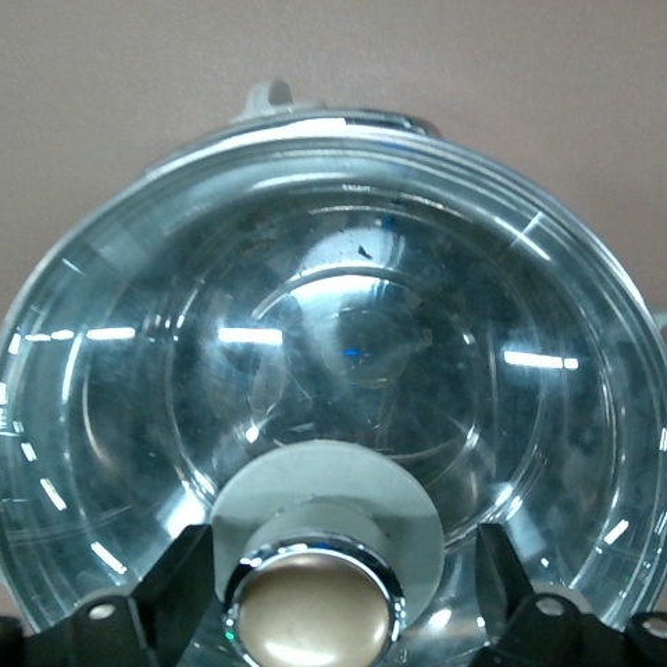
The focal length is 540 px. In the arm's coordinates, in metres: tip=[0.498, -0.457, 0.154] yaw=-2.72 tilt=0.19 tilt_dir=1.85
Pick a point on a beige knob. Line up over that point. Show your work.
Beige knob: pixel (314, 617)
Where the gripper would land: (344, 543)
Error right in the image ~ -0.003 m
Error up in the image ~ 0.005 m (as if seen from straight overhead; perspective puts the point's pixel below the landing spot)
Image right, in the arm's axes = (cos(yaw), sin(yaw)) = (cos(-2.72), sin(-2.72)) = (-0.912, -0.409)
Image up, in the arm's axes = (-sin(yaw), cos(yaw)) = (0.409, -0.912)
Move = error right * image right + error up * image up = -0.003 * (-0.912, -0.409) + 0.005 * (0.409, -0.912) = (0.005, -0.003) m
Target = tip + move = (0.498, -0.457) + (0.005, -0.003) = (0.503, -0.460) m
Length of the move = sqrt(0.005**2 + (-0.003)**2) = 0.006 m
Lined up to begin with (within 0.02 m)? 0.006 < 0.02, so yes
